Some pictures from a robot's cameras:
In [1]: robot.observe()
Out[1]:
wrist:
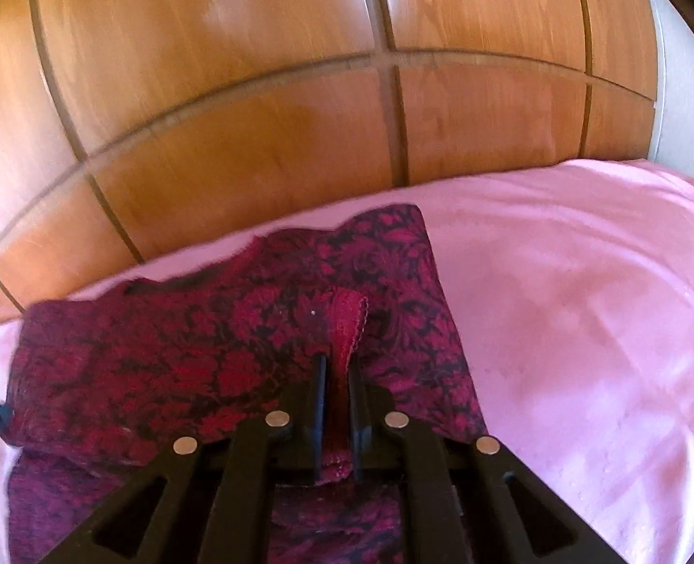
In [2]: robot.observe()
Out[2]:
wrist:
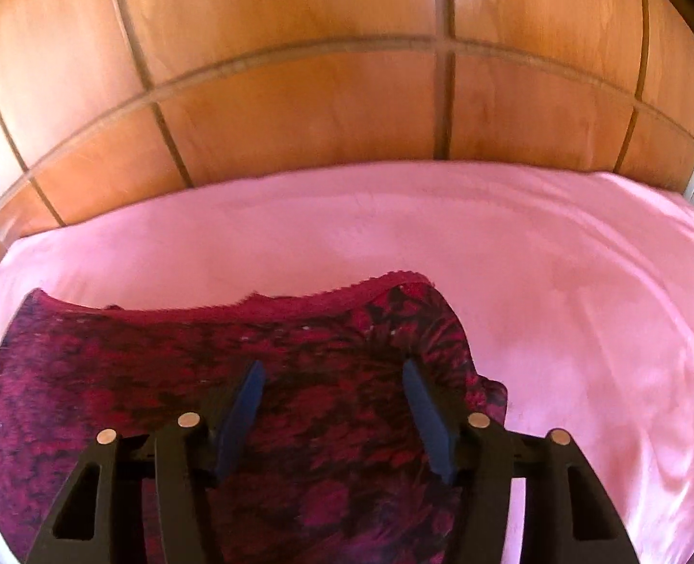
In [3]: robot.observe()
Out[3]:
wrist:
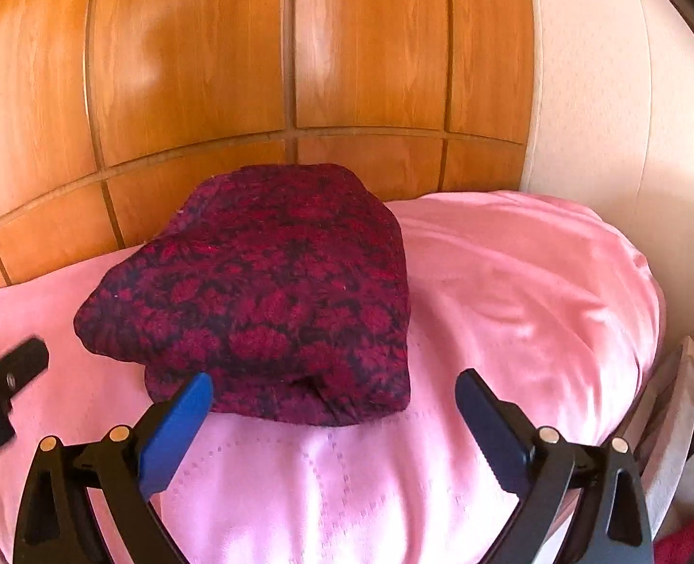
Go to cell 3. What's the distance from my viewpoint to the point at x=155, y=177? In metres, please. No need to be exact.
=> 0.45m
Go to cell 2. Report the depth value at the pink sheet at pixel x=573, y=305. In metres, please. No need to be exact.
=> 0.20m
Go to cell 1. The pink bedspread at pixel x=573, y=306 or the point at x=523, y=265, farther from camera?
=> the point at x=523, y=265
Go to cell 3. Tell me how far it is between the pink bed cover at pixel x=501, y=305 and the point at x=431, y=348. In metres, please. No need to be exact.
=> 0.12m
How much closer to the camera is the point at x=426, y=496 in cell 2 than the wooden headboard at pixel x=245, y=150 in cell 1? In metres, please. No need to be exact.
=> 0.21m
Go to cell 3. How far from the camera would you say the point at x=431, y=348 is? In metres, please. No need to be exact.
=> 0.25m
